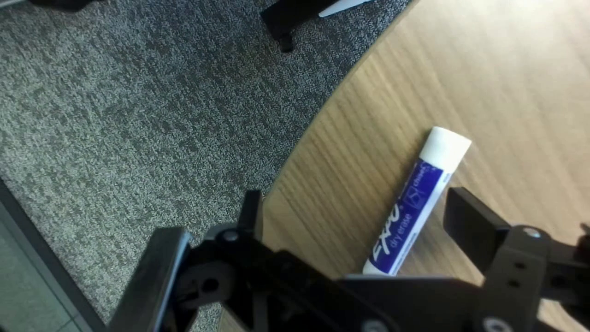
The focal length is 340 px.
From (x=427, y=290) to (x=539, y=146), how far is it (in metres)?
0.12

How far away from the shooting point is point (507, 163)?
0.17 metres

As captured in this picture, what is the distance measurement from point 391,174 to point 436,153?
2.7 centimetres

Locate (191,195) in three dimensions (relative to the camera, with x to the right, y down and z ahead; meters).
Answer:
(-0.327, 0.087, 1.052)

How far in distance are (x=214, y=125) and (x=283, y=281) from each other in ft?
3.09

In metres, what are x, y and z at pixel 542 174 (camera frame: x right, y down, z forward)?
(0.124, 0.003, 0.170)

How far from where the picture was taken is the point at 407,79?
173mm

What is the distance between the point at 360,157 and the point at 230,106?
828mm

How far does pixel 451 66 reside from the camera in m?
0.17

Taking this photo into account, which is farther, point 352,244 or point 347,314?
point 352,244

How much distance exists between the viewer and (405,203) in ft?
0.59

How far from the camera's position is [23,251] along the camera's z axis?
3.811 ft

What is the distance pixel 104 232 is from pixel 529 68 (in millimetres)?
1281

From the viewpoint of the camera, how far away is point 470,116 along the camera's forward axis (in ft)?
0.56

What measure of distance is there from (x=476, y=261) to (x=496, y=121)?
75 mm

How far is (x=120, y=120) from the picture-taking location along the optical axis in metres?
1.04

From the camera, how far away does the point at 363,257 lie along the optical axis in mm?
201

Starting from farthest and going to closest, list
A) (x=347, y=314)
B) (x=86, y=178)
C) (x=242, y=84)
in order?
(x=86, y=178) > (x=242, y=84) > (x=347, y=314)

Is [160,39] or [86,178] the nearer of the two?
[160,39]

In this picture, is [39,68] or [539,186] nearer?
[539,186]

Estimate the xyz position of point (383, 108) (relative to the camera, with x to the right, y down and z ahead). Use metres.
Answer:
(0.046, -0.031, 0.178)

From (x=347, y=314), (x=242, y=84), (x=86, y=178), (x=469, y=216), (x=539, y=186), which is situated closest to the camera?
(x=347, y=314)

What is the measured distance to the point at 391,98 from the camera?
6.96 inches
